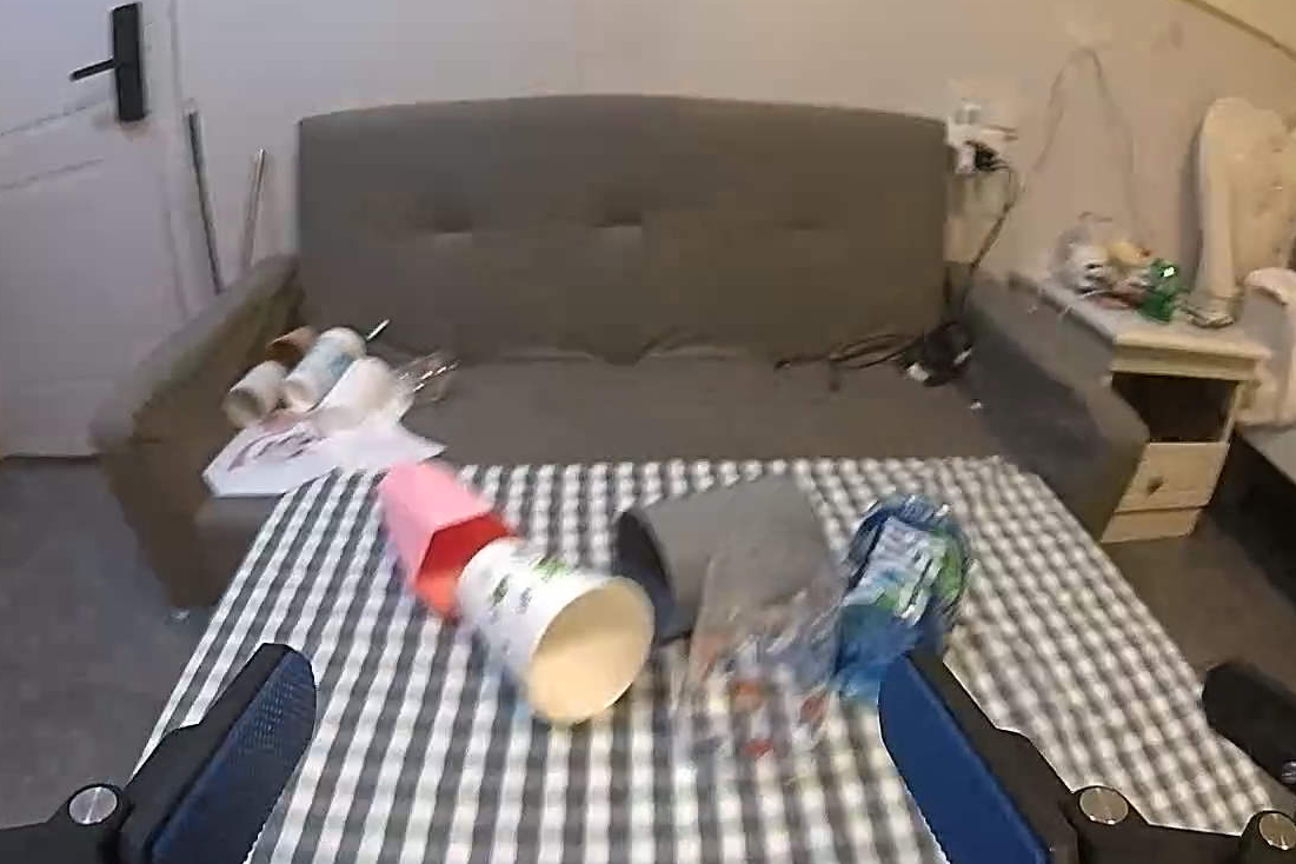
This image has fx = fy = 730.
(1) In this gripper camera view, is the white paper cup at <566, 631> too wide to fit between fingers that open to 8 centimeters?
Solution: nope
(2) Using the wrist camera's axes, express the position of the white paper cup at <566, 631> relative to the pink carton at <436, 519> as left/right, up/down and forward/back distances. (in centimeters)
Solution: right by 7.0 centimeters; down by 4.7 centimeters; back by 4.5 centimeters
